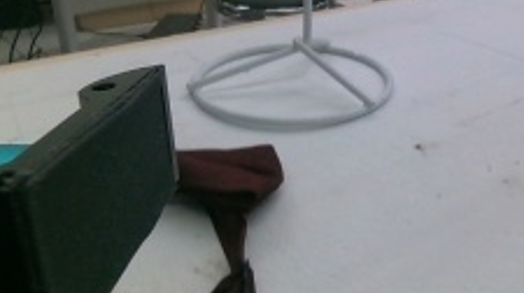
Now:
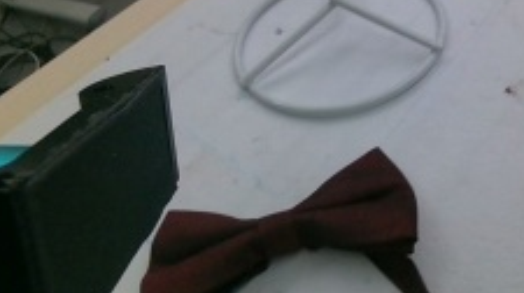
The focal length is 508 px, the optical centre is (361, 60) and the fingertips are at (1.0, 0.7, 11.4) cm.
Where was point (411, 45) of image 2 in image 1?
[350, 99]
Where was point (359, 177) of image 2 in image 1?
[241, 155]
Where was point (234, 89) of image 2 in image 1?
[182, 93]
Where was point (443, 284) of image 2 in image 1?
[266, 256]
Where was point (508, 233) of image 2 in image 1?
[354, 237]
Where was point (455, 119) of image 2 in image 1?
[357, 152]
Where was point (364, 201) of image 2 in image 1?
[233, 165]
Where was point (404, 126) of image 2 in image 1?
[307, 146]
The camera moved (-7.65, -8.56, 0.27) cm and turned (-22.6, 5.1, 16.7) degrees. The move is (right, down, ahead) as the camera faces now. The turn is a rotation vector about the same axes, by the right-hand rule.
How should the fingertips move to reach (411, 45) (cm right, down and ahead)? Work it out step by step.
Same point in image 1: (350, 99)
Lens distortion: small
Corrected for the turn = (350, 99) rotated by (22.6, -5.1, -16.7) degrees = (285, -96)
Disparity in y = -96 - 45 = -141 px
Pixels from centre = -96 - 60 = -156 px
Depth = (focal length * move down - pixels from centre * move ahead) / disparity = (508 * (-8.56) - (-156) * 0.27) / (-141) = (-4348.48 - (-42.12)) / (-141) = -4306.36 / (-141) = 30.5 cm
Right of the camera = (x - centre x) * depth / focal length = (411 - 361) * 30.5 / 508 = 3.0 cm
Down from the camera = (y - centre y) * depth / focal length = (45 - 60) * 30.5 / 508 = -0.9 cm
Offset = (right, down, depth) - fingertips = (3.0, -0.9, 30.5) - (1.0, 0.7, 11.4) = (2.0, -1.6, 19.1) cm
Would closing now pinch that exact spot? no
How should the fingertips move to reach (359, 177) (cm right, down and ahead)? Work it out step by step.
Same point in image 1: (241, 155)
Lens distortion: small
Corrected for the turn = (241, 155) rotated by (22.6, -5.1, -16.7) degrees = (197, -7)
Disparity in y = -7 - 177 = -184 px
Pixels from centre = -7 - 60 = -67 px
Depth = (focal length * move down - pixels from centre * move ahead) / disparity = (508 * (-8.56) - (-67) * 0.27) / (-184) = (-4348.48 - (-18.09)) / (-184) = -4330.39 / (-184) = 23.5 cm
Right of the camera = (x - centre x) * depth / focal length = (359 - 361) * 23.5 / 508 = -0.1 cm
Down from the camera = (y - centre y) * depth / focal length = (177 - 60) * 23.5 / 508 = 5.4 cm
Offset = (right, down, depth) - fingertips = (-0.1, 5.4, 23.5) - (1.0, 0.7, 11.4) = (-1.1, 4.7, 12.1) cm
Would closing now pinch that exact spot? no
